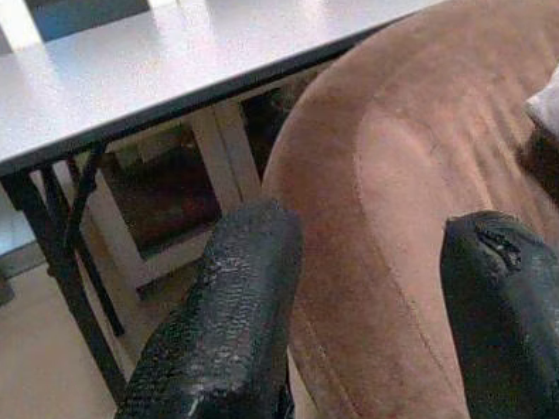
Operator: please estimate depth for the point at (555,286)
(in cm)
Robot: 7 cm
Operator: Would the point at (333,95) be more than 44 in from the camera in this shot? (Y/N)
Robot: N
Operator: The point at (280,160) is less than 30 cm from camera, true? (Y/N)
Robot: N
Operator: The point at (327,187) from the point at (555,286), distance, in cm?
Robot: 42 cm
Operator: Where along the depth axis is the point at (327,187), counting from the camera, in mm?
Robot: 484 mm
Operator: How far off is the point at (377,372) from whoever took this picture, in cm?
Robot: 39 cm
